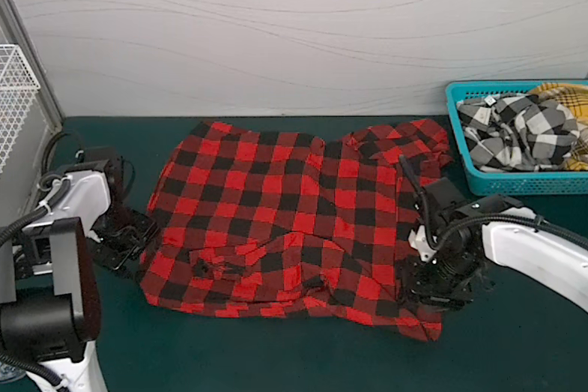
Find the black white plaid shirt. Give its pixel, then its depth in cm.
(502, 132), 112.6 cm
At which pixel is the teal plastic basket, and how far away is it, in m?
(493, 182), 1.056 m
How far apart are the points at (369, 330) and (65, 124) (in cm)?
82.1
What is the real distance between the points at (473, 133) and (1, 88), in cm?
85.1
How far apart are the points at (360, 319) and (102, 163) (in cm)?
49.3
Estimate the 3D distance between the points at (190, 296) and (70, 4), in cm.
60.0
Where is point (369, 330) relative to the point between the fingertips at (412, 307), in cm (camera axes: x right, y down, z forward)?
-6.8, 4.3, 1.8
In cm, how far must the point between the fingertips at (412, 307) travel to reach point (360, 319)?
9.3
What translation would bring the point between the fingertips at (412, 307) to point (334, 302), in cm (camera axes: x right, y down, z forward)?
-12.6, -0.3, 2.4
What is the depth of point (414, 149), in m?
1.16
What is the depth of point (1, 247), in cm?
51.3
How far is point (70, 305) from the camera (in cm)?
53.1
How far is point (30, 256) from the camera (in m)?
0.57
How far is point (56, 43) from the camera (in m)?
1.12
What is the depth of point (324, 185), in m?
1.13
